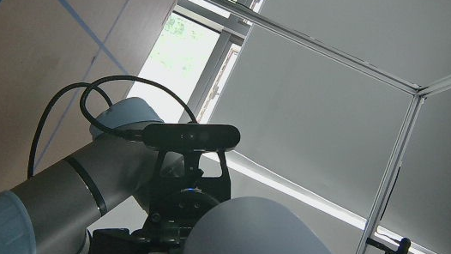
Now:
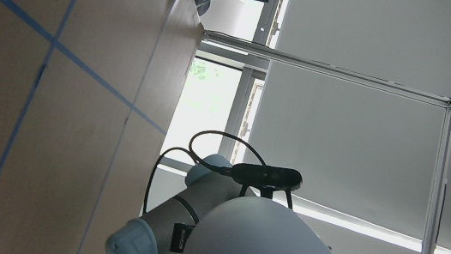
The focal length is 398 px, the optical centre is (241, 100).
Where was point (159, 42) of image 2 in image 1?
out of view
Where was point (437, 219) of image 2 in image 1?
[385, 200]
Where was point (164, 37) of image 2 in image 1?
out of view
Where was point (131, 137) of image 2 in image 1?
[97, 78]
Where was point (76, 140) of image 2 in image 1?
[38, 69]
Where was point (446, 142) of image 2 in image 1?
[406, 129]
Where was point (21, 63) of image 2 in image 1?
out of view
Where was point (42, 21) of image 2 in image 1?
out of view
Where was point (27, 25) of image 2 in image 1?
out of view
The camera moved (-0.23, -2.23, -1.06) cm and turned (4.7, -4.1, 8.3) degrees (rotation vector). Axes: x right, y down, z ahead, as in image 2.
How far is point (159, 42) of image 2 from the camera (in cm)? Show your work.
Match in image 1: out of view, so can't triangulate
Depth by eye ≈ 104.8 cm
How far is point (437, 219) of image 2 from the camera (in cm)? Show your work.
Match in image 1: (385, 200)
Lens distortion: small
Corrected for the turn = (385, 200) rotated by (-4.7, 4.1, -8.3) degrees = (438, 214)
Disparity in y = 214 − 219 = -5 px, too small to triangulate
Depth by eye ≈ 130.9 cm
